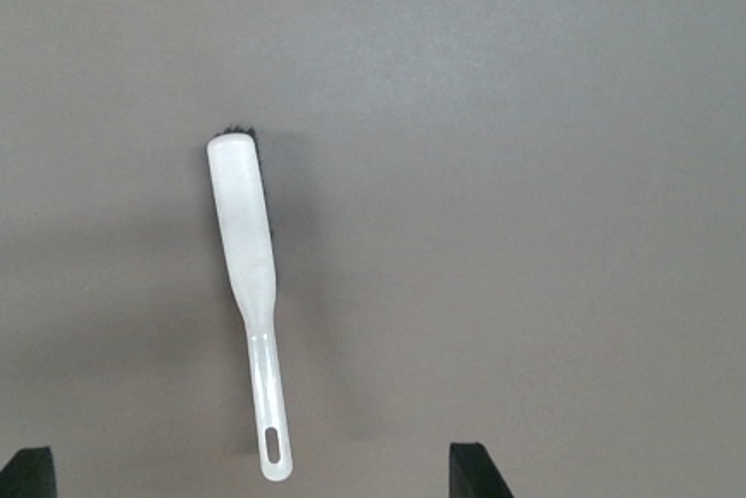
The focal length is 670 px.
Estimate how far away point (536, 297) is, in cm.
58.4
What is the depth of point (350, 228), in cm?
57.8
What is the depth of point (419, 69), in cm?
55.9
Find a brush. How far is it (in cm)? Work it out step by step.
Location: (233, 150)
Edges: (228, 130), (284, 477)
Span in the image = sqrt((284 - 228)^2 + (477 - 130)^2) = 351 px
Real span ≈ 27.6 cm
Distance from the camera = focal length * real span / span in the image = 670 * 27.6 / 351 = 52.7 cm
